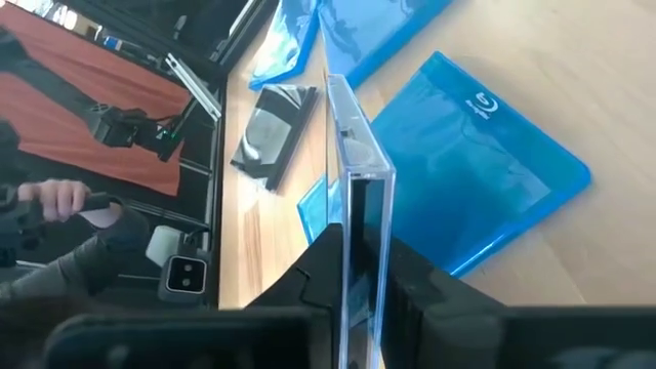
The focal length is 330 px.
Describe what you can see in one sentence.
A clear plastic case is held upright between dark gripper fingers, with translucent blue cases and a dark, shiny flat item lying behind it and a person's hand holding a dark handle at the left.
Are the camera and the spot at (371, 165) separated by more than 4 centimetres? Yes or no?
yes
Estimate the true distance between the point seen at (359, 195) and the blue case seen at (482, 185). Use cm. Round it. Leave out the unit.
12
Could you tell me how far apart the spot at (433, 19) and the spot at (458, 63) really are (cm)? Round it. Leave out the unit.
6
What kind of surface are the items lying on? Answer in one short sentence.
They are lying on a light wooden tabletop.
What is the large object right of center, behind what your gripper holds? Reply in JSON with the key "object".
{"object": "translucent blue Blu-ray case"}
